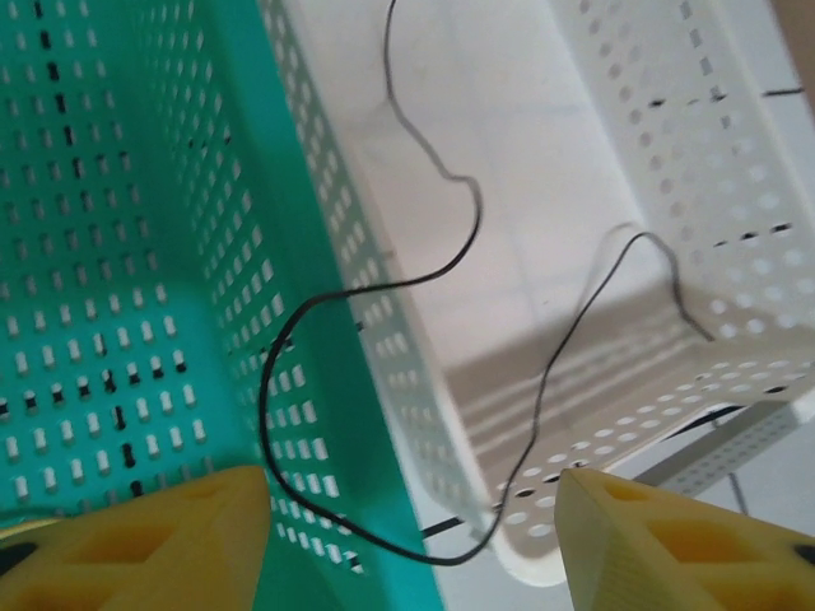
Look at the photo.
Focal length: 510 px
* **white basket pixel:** (715, 191)
